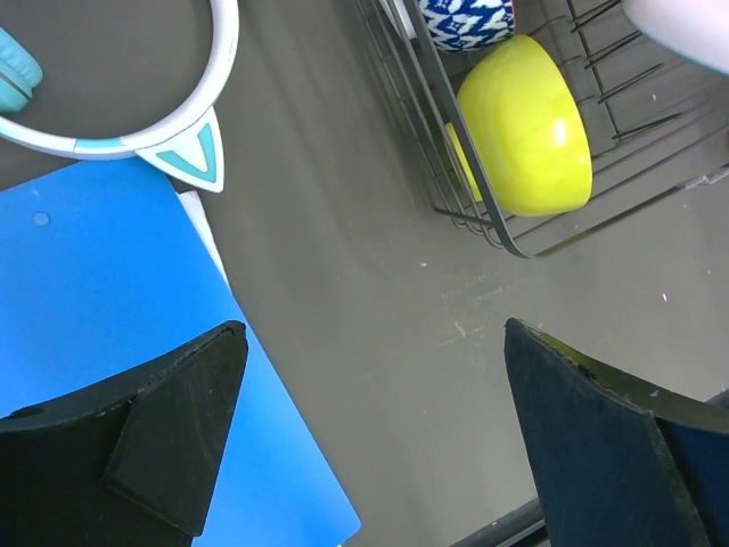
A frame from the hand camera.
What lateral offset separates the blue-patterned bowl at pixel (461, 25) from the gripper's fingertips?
Right: 4.8 centimetres
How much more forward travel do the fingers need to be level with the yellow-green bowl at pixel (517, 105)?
13.2 centimetres
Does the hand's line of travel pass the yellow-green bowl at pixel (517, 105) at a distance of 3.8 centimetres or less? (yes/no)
No
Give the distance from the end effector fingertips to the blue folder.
20.5 centimetres
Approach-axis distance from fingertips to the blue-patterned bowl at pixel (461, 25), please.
18.4 centimetres
